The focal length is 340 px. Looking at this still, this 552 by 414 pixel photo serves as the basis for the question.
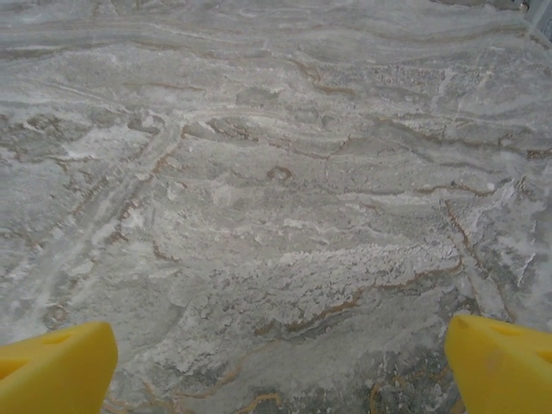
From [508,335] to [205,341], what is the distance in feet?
0.38

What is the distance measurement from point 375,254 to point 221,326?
8.4cm

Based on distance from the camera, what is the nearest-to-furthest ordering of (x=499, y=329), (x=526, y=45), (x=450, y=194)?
1. (x=499, y=329)
2. (x=450, y=194)
3. (x=526, y=45)

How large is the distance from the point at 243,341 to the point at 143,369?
44mm

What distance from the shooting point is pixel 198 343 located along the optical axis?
0.15m

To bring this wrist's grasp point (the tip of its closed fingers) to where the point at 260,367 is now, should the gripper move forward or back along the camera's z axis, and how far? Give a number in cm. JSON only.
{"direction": "forward", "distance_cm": 4.9}

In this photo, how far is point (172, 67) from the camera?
0.27 metres

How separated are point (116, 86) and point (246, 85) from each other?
0.10 metres

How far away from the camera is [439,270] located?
0.17m

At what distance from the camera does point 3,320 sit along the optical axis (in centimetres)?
15.7

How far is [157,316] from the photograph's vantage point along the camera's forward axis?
15.6 cm

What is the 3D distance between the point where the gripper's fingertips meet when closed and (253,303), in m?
0.07

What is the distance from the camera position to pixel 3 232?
185 millimetres

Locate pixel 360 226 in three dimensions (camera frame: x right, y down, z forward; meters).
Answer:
(0.045, 0.010, 0.182)

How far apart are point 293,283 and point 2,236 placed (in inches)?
6.37

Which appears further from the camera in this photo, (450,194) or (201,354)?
(450,194)

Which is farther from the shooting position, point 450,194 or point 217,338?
point 450,194

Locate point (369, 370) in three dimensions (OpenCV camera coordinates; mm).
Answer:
(39, 69, 141)

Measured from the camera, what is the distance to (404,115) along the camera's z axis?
234 millimetres

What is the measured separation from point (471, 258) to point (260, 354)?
115 millimetres

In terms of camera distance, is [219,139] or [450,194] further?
[219,139]

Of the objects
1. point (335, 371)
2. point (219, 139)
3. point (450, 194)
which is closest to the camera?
point (335, 371)

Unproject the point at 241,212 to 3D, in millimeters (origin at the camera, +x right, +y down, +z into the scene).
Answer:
(-20, 3, 189)

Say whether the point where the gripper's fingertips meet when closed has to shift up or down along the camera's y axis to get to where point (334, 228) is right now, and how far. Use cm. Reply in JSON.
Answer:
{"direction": "up", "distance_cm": 2.4}

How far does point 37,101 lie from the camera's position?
25.2 centimetres

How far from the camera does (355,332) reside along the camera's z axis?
0.15 meters

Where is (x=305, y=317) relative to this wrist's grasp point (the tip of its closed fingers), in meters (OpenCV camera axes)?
(0.012, 0.015, 0.061)
